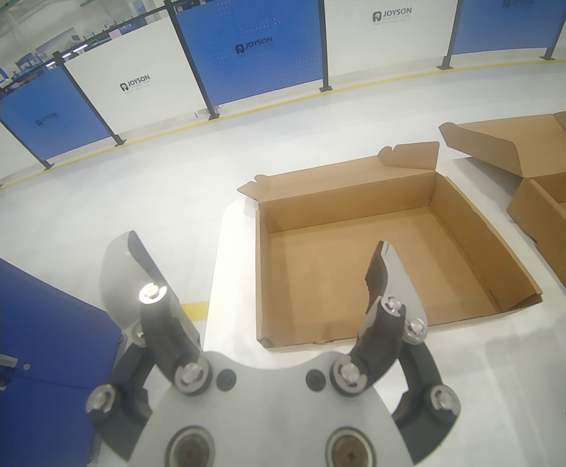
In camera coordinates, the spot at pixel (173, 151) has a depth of 2.49 m.
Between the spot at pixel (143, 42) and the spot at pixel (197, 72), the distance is 0.64 m.
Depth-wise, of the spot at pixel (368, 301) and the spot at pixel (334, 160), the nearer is the spot at pixel (368, 301).
